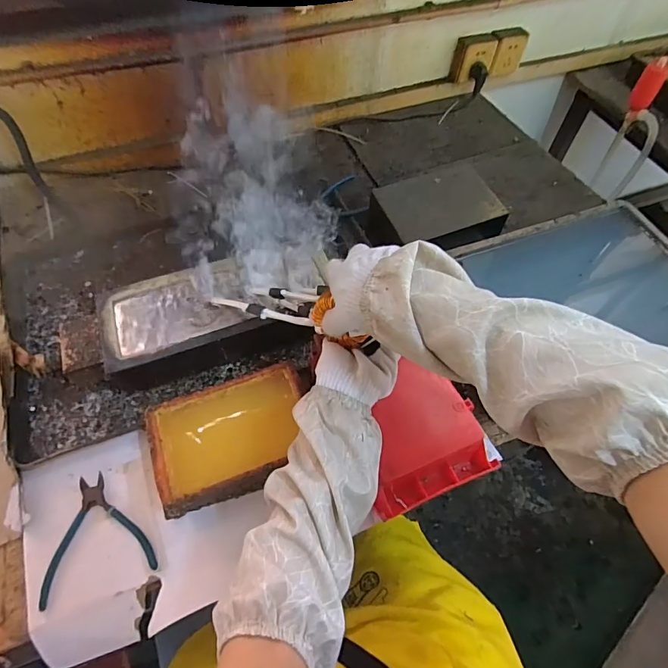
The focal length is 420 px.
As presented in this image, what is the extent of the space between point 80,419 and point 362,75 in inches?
36.17

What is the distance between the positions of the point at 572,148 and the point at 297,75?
90.1 cm

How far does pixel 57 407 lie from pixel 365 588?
50.6 cm

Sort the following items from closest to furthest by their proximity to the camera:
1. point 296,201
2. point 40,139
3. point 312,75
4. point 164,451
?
1. point 164,451
2. point 296,201
3. point 40,139
4. point 312,75

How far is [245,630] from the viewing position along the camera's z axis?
311mm

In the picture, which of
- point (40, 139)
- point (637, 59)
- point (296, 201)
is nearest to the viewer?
point (296, 201)

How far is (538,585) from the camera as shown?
1209 mm

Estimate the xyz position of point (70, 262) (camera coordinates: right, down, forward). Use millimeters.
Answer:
(-471, -128, 755)

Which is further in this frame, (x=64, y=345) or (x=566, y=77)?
(x=566, y=77)

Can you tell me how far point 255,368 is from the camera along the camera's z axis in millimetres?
644

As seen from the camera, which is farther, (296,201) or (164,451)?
(296,201)

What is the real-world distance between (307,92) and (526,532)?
1321 mm

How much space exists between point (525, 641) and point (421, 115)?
144.6 cm

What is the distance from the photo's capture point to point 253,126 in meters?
0.680

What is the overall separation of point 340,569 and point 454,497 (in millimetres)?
1027

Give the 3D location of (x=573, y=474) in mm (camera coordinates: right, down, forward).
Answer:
(153, 90, 271)

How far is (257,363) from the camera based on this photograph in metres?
0.649

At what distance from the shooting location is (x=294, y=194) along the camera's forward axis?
0.665 metres

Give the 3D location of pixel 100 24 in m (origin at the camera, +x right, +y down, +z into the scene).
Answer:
(-0.403, -0.533, 0.729)

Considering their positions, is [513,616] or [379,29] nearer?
[379,29]

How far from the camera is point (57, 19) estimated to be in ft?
2.342

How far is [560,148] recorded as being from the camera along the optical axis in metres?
1.347

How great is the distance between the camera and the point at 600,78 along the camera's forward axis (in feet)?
3.848
